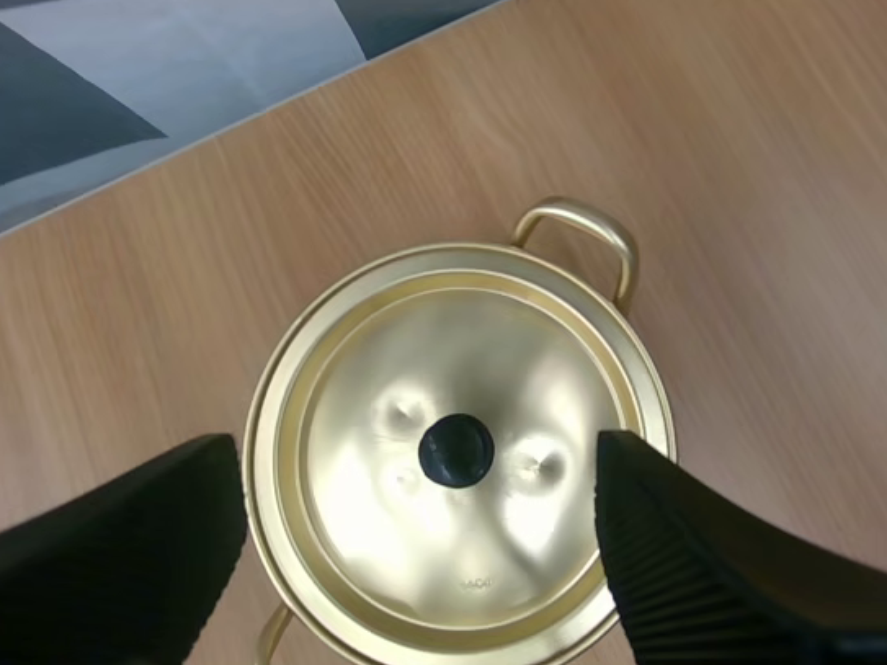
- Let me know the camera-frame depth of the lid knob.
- Its depth is about 226 millimeters.
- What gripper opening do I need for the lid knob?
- About 29 millimeters across.
